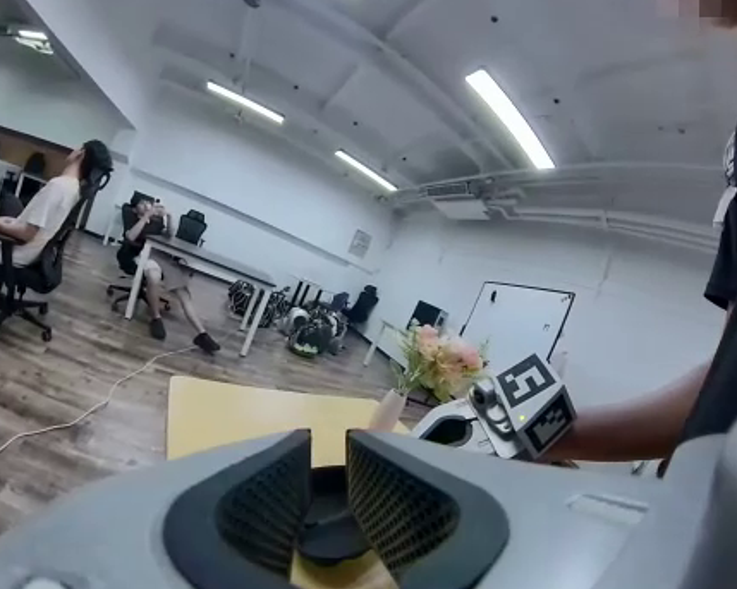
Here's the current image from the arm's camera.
Determine whether the spot at pixel (545,301) or the spot at pixel (289,107) is closer to the camera.
a. the spot at pixel (545,301)
b. the spot at pixel (289,107)
a.
Estimate the distance that separates the spot at pixel (121,172) and the spot at pixel (182,139).
a. 0.87 meters
b. 1.31 meters
b.
Which is farther out, the spot at pixel (444,412) or the spot at pixel (229,308)?
a. the spot at pixel (229,308)
b. the spot at pixel (444,412)
a.
How far does the camera sit from the spot at pixel (121,172)?
a. 4.86 meters
b. 7.44 meters
c. 11.39 meters
d. 3.17 meters
d.
